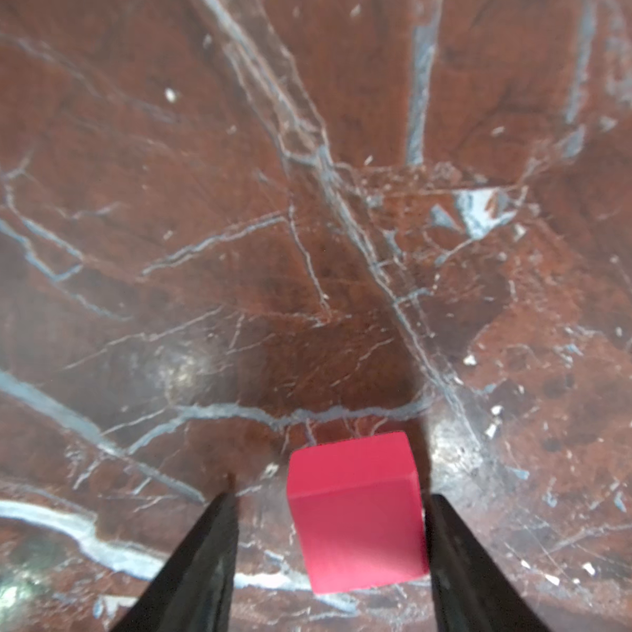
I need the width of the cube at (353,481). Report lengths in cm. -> Approx. 3.0 centimetres
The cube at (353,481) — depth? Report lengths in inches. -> Approx. 3.2 inches
